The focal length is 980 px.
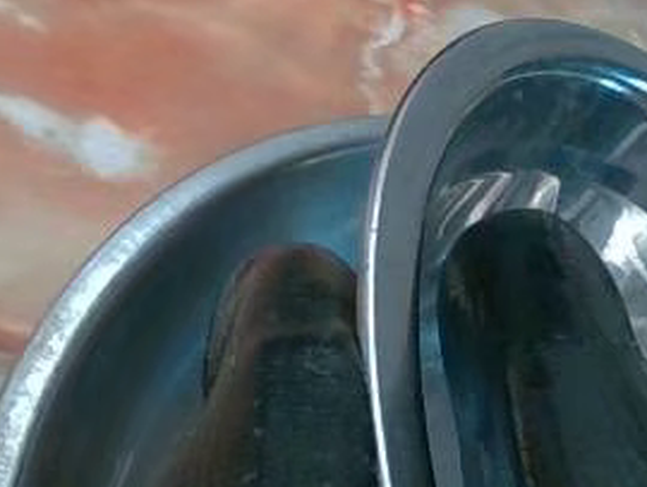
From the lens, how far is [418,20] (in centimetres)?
26.8

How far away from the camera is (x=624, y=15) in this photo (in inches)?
12.40

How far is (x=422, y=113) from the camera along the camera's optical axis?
10.5 cm

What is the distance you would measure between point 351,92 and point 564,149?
0.307 ft

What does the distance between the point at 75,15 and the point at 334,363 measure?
0.551ft

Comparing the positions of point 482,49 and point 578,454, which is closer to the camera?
point 578,454

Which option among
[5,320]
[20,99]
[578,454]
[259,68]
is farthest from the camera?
[259,68]

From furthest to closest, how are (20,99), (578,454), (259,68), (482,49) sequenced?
(259,68), (20,99), (482,49), (578,454)

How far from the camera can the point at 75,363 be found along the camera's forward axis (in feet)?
0.485

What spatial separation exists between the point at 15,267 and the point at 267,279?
0.094 meters

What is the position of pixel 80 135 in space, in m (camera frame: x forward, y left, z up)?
(0.195, 0.049, 0.021)

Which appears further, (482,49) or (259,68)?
(259,68)

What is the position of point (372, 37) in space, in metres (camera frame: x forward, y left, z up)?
(0.255, -0.013, 0.054)

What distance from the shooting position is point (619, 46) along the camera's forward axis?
0.147m

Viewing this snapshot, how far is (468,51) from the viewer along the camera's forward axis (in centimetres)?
11.9

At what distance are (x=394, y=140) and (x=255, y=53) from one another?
0.140m

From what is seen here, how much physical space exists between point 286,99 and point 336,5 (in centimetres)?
4.7

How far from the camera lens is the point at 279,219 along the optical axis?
7.61 inches

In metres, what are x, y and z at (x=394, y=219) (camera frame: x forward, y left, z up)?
(0.092, -0.007, 0.002)

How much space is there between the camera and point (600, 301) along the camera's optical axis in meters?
0.083

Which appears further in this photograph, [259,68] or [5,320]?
[259,68]

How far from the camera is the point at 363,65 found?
9.66 inches

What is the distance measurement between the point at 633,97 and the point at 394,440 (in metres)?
0.095
